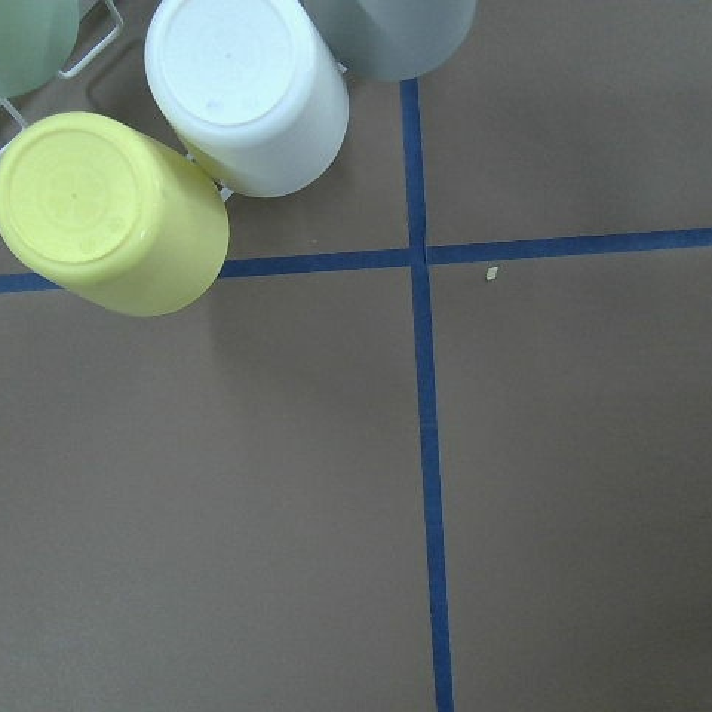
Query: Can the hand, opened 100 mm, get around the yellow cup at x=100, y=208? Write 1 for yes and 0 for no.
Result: 1
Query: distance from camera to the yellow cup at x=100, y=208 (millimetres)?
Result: The depth is 227 mm.
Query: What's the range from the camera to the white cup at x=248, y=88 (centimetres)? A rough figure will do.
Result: About 23 cm from the camera.
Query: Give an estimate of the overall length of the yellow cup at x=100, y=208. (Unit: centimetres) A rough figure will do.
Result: I make the yellow cup at x=100, y=208 about 10 cm.
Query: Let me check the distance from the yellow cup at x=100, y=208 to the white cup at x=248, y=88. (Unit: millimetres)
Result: Roughly 63 mm.
